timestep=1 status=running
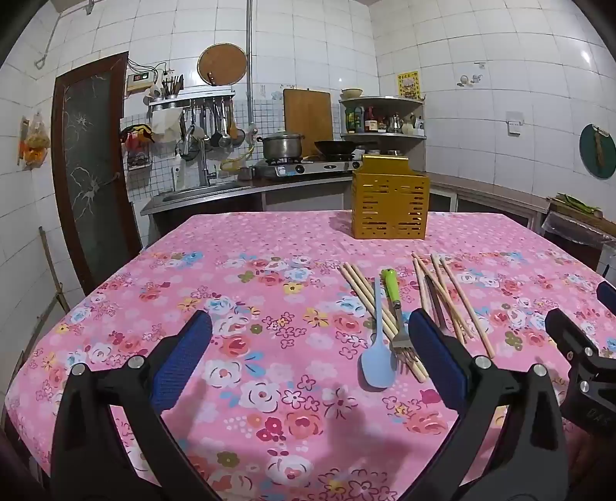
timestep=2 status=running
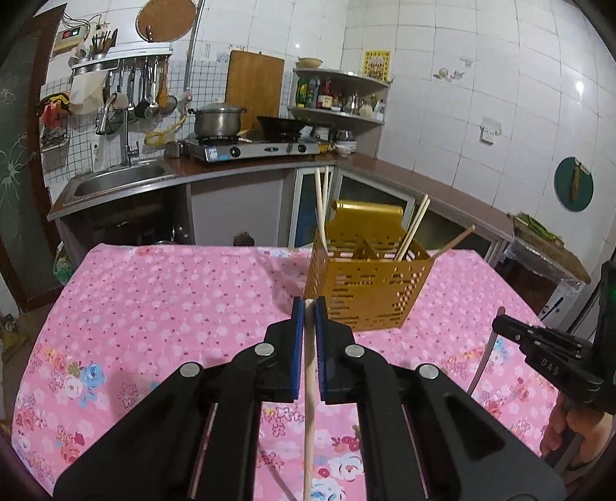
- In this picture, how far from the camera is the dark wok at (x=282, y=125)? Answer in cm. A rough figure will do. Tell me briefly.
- Looks like 122 cm.
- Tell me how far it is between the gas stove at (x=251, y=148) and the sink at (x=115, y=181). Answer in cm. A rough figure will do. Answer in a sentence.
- It comes to 65 cm.
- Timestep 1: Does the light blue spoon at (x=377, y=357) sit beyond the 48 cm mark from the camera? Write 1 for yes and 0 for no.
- 0
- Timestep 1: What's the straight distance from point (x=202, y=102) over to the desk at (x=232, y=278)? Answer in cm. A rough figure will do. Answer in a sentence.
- It comes to 148 cm.
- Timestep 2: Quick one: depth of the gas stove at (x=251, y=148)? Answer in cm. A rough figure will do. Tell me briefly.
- Maybe 104 cm.
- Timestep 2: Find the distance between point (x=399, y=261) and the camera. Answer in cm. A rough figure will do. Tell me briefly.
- Roughly 27 cm.
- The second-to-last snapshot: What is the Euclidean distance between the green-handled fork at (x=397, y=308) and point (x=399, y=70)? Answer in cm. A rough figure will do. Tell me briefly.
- Around 235 cm, point to point.
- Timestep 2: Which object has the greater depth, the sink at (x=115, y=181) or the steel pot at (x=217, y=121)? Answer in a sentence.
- The steel pot is farther.
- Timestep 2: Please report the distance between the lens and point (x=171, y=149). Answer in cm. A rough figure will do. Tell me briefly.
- 111 cm or so.
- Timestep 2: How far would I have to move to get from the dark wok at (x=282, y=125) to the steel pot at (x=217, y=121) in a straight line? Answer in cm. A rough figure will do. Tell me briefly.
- About 40 cm.
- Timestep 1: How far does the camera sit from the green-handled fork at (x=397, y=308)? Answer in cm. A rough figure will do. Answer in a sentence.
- It's 25 cm away.
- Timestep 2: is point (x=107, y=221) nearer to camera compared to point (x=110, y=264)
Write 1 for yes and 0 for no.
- 0
